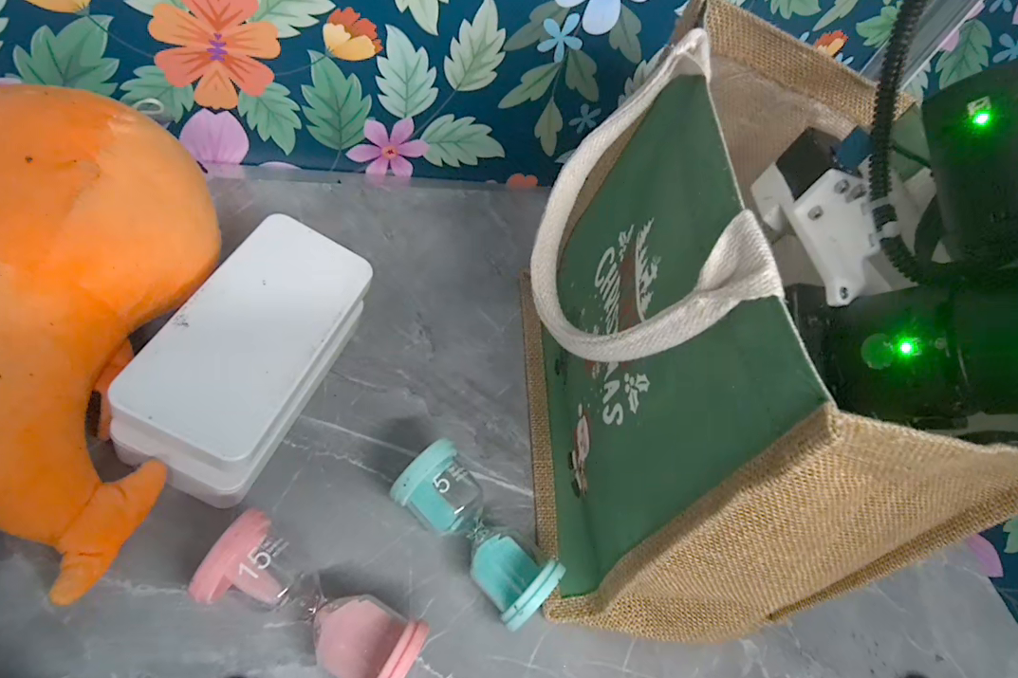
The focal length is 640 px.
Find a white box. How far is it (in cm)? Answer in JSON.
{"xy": [247, 344], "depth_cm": 32.0}
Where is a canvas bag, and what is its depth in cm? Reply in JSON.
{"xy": [770, 543], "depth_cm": 29.1}
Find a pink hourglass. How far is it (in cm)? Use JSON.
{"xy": [315, 600], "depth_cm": 32.3}
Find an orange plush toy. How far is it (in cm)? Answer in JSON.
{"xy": [30, 287], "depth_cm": 27.4}
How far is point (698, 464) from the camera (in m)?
0.275
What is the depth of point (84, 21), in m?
0.353
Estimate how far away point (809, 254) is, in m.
0.303
